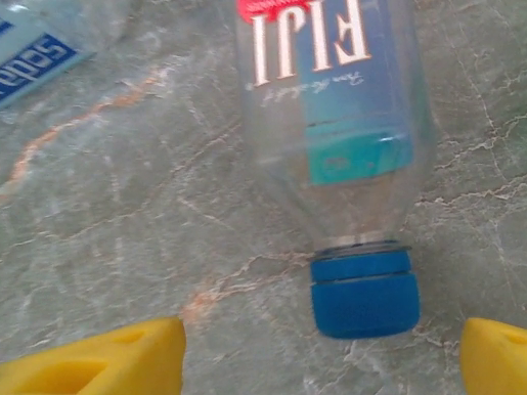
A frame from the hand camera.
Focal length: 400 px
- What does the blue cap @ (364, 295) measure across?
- 2.9 centimetres
